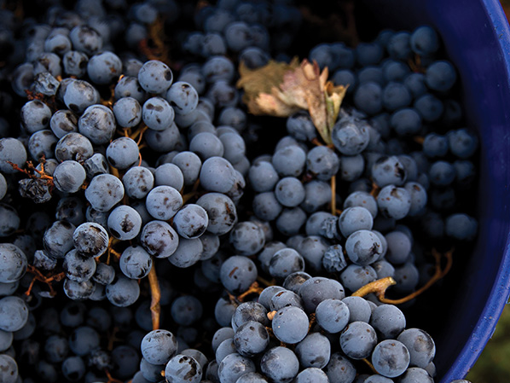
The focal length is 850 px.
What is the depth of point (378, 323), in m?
0.30
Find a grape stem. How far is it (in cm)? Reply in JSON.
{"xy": [391, 281], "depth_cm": 31.0}
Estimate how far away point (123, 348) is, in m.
0.34
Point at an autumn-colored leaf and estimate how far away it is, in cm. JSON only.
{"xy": [293, 92], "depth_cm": 34.9}
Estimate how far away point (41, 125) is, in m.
0.31
